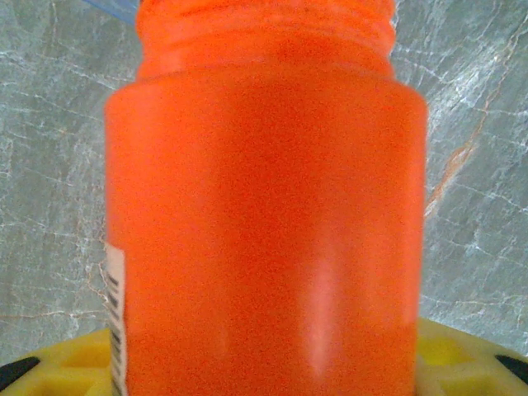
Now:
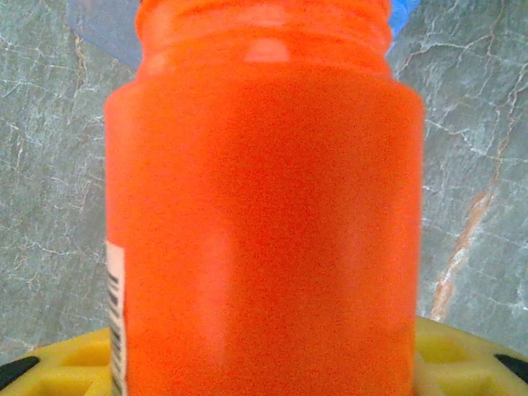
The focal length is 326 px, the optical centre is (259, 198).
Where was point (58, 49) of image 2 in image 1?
out of view
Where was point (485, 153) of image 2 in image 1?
[473, 105]
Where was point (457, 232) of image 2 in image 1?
[433, 185]
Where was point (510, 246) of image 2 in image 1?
[477, 195]
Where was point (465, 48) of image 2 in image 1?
out of view
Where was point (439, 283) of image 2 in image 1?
hidden
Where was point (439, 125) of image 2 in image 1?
[433, 73]
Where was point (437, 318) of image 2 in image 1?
hidden
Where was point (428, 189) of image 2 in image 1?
hidden
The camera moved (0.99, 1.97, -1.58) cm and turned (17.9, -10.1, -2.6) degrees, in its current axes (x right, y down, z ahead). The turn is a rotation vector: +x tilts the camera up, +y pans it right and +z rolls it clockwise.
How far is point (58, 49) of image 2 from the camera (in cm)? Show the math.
Same point in image 1: out of view, so can't triangulate
Depth: about 12.8 cm
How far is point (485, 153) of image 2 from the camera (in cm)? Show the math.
Same point in image 1: (473, 105)
Lens distortion: small
With the camera's turn undone = (473, 105) rotated by (-17.9, 10.1, 2.6) degrees = (559, 216)
Shift in x = 559 - 485 = 74 px
Pixels from centre = 559 - 259 = 300 px
Depth = (focal length * move right - pixels from centre * move ahead) / shift = (326 * 0.99 - 300 * (-1.58)) / 74 = (322.74 - (-474)) / 74 = 796.74 / 74 = 10.8 cm
